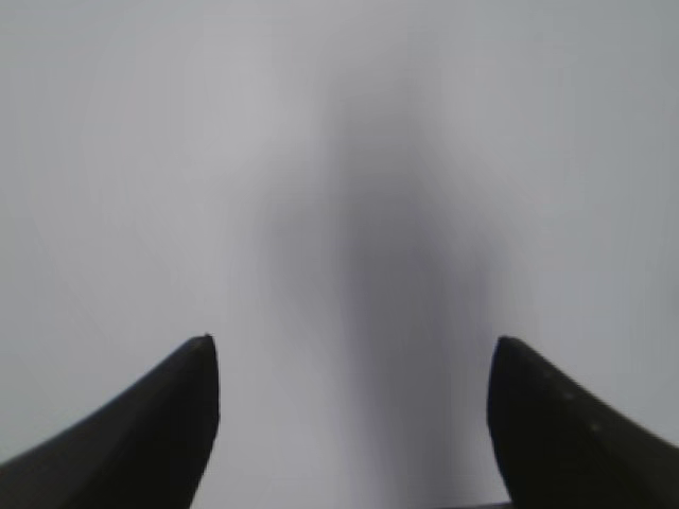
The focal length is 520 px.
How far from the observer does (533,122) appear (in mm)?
266

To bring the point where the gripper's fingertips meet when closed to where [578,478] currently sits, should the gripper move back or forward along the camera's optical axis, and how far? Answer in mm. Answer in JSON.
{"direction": "back", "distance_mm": 43}

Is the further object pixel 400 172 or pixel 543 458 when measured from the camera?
pixel 400 172

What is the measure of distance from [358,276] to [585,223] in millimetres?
124

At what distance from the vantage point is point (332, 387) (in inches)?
11.43

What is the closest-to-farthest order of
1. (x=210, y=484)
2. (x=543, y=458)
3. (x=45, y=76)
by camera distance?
(x=543, y=458) → (x=45, y=76) → (x=210, y=484)

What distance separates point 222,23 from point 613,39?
191mm

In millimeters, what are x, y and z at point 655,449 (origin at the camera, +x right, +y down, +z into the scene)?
(45, 30, 75)

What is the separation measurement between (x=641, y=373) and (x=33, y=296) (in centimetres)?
33.2

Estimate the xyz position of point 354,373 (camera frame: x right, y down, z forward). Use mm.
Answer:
(8, 76, 289)

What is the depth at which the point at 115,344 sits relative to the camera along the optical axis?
0.27 meters

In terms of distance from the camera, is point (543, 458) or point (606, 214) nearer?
point (543, 458)

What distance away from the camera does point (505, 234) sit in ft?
0.91

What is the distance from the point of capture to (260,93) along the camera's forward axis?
25.2cm

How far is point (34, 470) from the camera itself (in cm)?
6.9

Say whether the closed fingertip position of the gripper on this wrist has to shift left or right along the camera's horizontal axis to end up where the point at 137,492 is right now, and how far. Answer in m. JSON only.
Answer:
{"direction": "left", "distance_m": 0.033}

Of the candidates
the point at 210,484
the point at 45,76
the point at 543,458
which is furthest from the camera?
the point at 210,484

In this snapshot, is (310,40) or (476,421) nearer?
(310,40)

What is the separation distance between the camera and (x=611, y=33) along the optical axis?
259 mm

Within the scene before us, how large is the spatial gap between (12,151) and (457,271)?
0.749 feet

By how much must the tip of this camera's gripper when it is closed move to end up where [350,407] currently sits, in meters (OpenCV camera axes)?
(0.004, 0.064, 0.173)

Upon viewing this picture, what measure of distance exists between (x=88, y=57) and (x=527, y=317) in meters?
0.26

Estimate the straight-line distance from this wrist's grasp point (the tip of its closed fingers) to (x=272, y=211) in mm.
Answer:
156

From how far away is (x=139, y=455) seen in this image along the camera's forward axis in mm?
81

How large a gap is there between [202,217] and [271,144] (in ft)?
0.17

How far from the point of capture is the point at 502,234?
278 millimetres

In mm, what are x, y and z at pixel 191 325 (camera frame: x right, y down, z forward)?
(-78, 46, 276)
